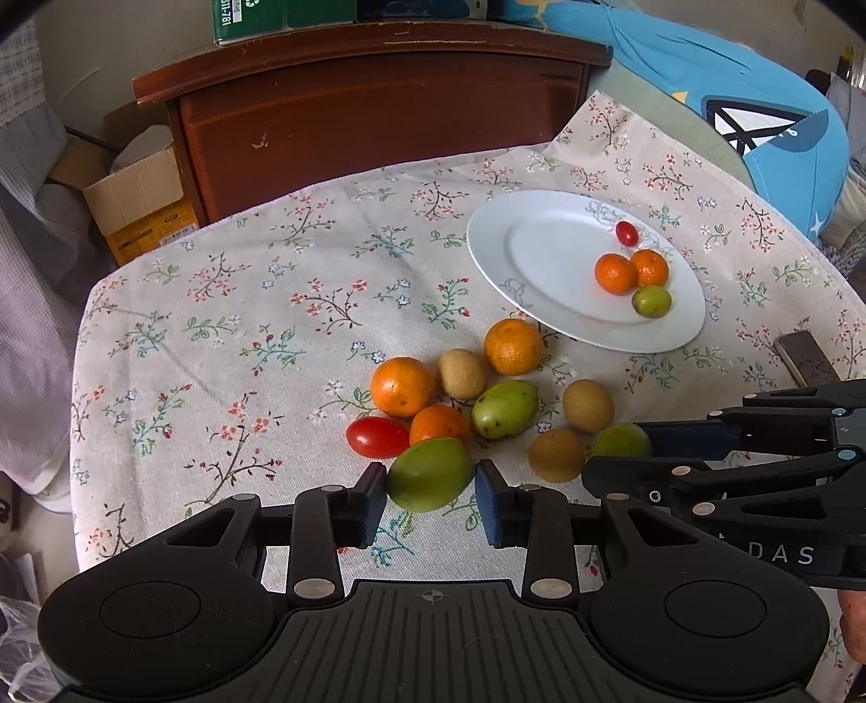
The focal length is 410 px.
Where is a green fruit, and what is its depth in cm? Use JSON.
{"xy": [431, 474], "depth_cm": 14.1}
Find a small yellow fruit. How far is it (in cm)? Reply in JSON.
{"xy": [588, 406], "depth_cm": 20.1}
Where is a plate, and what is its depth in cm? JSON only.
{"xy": [536, 245], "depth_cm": 31.4}
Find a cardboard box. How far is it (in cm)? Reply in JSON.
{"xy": [139, 208], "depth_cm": 35.5}
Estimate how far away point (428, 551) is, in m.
0.173
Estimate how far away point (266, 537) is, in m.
0.086
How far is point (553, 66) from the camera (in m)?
0.343
